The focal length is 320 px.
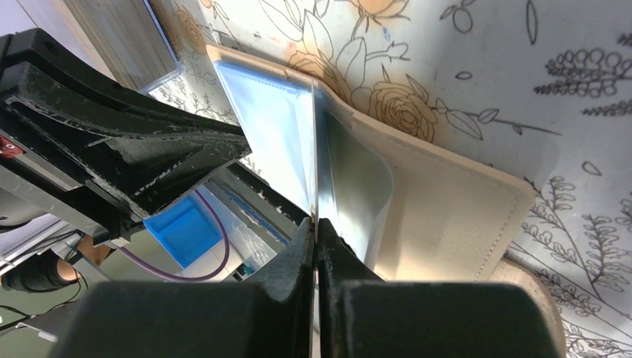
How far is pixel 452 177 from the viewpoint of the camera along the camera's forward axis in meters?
0.099

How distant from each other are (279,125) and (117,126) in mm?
79

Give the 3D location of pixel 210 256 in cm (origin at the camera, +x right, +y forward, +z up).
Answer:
(-25.8, 76.3, -17.6)

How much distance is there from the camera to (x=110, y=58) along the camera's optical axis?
204 millimetres

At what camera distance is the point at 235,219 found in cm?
47.1

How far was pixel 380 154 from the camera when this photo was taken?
117 mm

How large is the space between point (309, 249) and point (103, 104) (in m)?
0.137

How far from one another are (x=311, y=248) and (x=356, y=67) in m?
0.062

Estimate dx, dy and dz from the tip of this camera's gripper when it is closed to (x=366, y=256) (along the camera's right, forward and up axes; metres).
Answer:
(0.025, 0.017, -0.020)

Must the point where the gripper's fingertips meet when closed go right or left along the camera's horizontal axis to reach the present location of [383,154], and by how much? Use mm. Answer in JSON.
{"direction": "right", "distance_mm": 24}

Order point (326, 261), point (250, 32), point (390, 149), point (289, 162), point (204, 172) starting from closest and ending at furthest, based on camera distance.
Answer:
point (326, 261) < point (390, 149) < point (250, 32) < point (289, 162) < point (204, 172)

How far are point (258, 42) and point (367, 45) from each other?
0.064 m

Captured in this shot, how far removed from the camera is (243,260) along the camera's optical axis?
77.5cm

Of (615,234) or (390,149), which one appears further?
(390,149)

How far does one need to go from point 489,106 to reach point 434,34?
0.023 meters

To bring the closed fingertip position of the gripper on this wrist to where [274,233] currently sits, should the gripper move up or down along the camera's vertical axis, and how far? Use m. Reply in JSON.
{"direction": "down", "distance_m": 0.035}

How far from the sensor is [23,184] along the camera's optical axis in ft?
0.463

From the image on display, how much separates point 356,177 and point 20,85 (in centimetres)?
13.9

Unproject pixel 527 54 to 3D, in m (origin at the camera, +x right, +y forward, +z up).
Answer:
(0.045, 0.068, 0.027)

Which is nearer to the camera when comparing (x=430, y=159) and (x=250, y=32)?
(x=430, y=159)

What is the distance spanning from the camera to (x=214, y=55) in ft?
0.586

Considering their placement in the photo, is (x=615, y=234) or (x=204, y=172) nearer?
(x=615, y=234)

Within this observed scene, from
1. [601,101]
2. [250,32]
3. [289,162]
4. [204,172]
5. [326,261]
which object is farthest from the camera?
[204,172]

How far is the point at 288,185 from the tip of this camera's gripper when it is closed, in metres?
0.058

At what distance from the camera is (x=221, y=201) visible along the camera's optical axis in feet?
1.485

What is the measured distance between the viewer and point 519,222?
94 millimetres

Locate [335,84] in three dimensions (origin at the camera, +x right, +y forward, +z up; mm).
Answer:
(6, 121, 37)
